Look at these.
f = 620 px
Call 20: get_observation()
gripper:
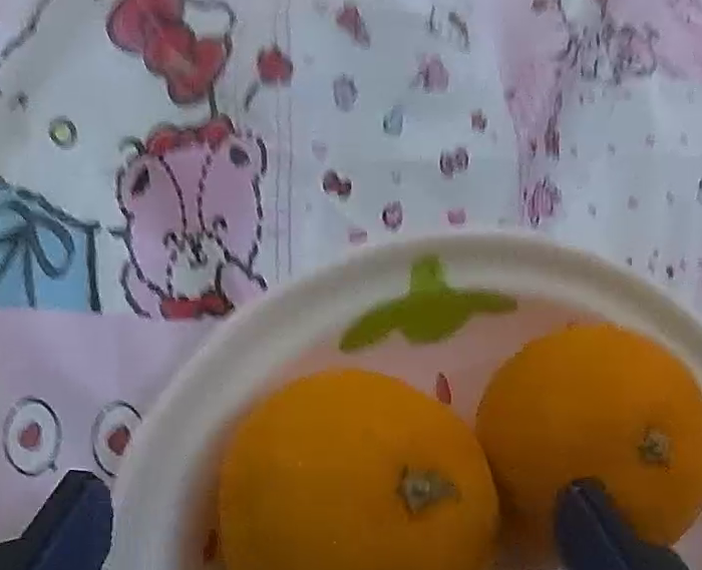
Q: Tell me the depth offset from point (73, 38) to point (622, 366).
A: -2.1in.
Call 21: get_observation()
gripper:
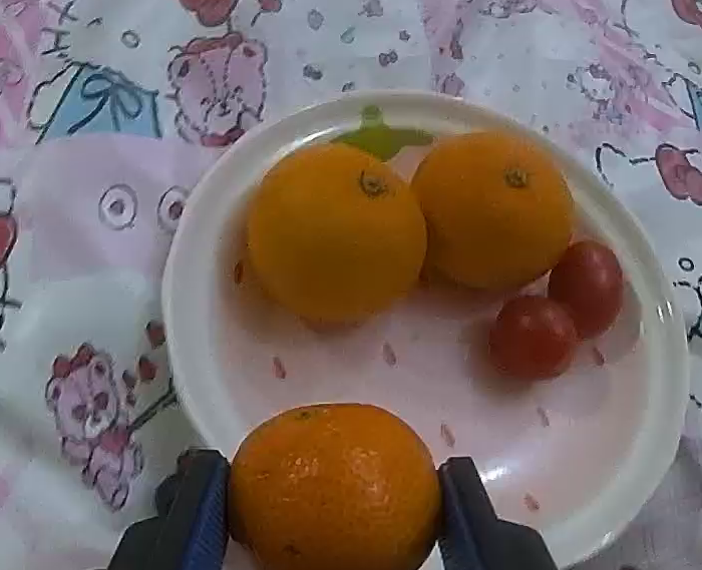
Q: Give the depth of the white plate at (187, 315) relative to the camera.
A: 7.6in.
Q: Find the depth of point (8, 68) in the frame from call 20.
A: 6.9in.
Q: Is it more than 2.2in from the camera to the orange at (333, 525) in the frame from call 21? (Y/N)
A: Y.
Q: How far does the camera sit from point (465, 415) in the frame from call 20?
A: 6.4in.
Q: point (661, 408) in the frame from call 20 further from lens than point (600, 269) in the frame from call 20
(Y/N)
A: N.
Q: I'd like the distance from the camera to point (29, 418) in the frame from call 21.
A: 7.0in.
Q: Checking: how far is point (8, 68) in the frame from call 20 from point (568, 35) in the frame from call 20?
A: 7.7in.
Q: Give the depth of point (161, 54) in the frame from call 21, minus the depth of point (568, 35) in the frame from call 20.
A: 1.8in.
